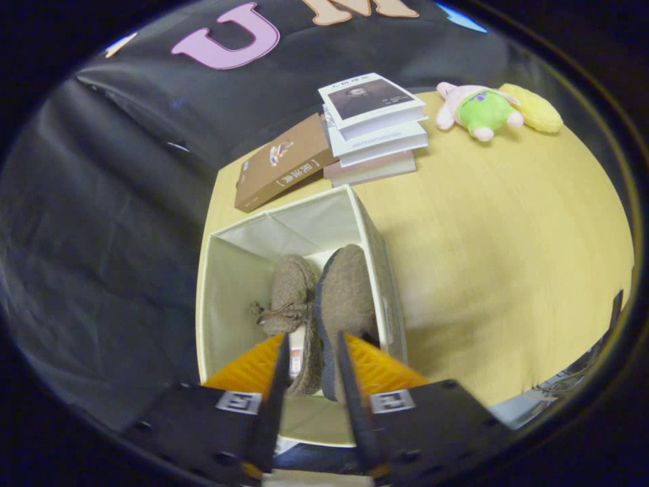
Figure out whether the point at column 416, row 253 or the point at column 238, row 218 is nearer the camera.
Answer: point at column 416, row 253
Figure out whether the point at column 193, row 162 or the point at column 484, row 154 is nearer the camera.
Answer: point at column 484, row 154
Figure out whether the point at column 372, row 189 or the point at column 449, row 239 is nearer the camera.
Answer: point at column 449, row 239
